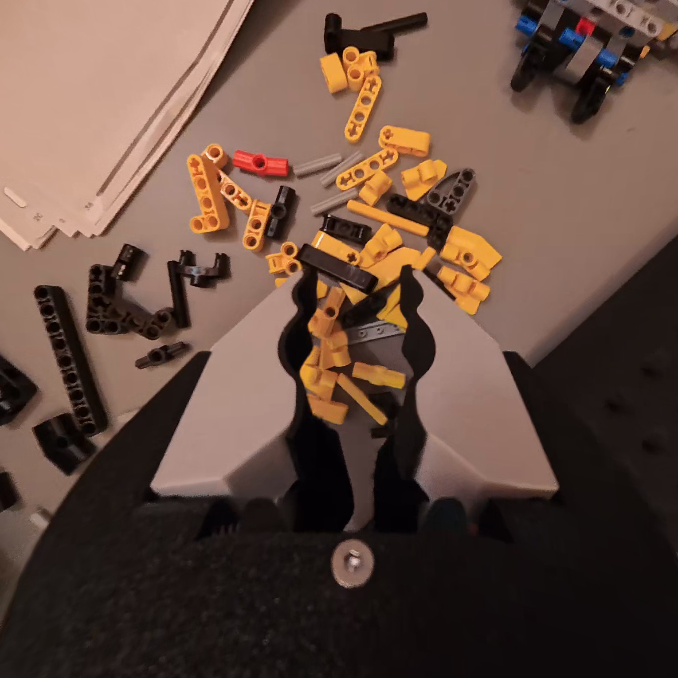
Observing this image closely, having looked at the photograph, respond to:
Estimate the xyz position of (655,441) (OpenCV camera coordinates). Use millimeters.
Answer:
(136, 43, 148)

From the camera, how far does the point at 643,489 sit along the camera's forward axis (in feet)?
0.493

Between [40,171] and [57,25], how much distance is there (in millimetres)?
65

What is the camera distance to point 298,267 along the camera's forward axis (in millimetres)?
161

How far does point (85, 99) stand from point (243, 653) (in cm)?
21.3

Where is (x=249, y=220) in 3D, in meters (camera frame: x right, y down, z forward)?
(-0.039, -0.054, 0.160)

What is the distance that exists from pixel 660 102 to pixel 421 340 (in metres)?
0.179

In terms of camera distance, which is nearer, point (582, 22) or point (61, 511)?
point (61, 511)

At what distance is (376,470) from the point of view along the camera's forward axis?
0.176 m

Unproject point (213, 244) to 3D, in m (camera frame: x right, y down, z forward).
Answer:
(-0.058, -0.045, 0.169)

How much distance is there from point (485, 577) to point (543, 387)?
0.158ft

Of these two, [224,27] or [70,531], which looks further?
[224,27]

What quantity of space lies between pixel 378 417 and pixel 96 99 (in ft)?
0.634

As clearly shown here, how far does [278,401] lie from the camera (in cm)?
8.2

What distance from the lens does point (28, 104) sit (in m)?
0.163

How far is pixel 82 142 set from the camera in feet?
0.538

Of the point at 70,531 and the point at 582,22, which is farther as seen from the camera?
the point at 582,22

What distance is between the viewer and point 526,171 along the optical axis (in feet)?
0.523

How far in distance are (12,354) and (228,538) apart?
184 millimetres

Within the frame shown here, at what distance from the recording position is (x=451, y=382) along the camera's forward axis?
0.278 feet

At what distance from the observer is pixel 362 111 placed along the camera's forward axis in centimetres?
15.7
